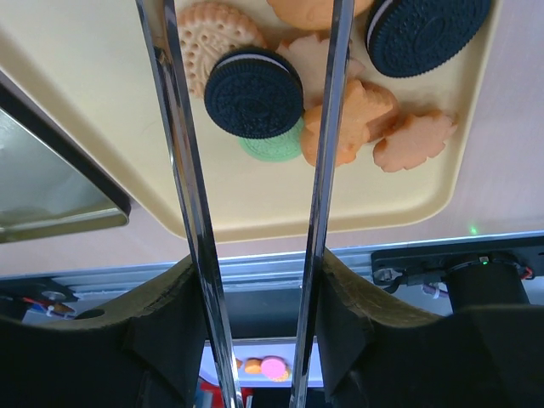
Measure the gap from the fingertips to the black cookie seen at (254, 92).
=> Roughly 0.070 m.
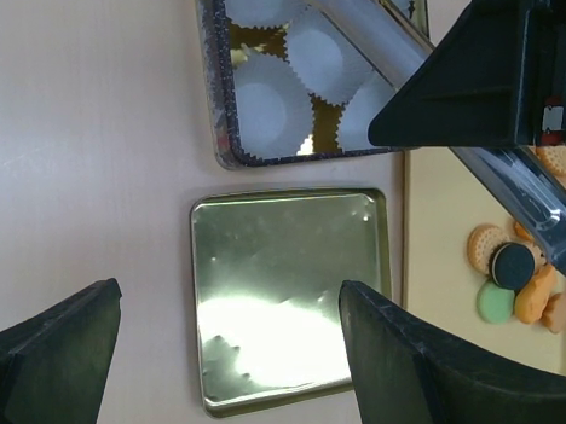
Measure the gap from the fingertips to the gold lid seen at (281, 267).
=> Roughly 0.244 m.
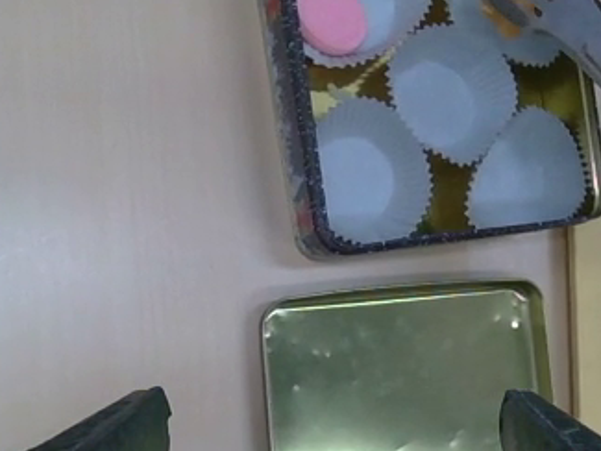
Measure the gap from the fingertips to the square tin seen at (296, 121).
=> Roughly 0.236 m.
